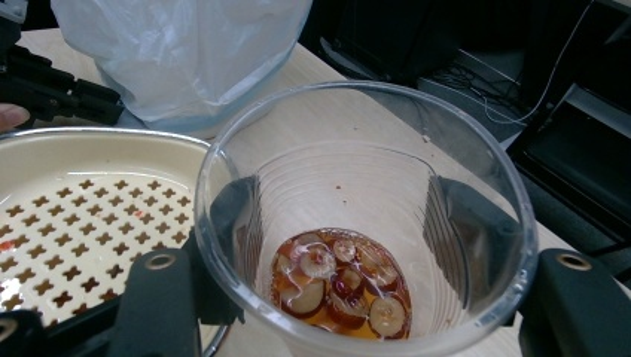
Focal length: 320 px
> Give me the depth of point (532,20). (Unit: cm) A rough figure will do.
That's 170 cm.
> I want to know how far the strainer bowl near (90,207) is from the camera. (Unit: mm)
That's 180 mm.
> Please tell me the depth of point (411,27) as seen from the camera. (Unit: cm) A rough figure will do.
About 161 cm from the camera.
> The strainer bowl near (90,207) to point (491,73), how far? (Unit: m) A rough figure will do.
Straight line: 2.48 m.
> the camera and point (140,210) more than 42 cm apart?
Nope
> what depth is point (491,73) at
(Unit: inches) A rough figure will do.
Around 85 in.
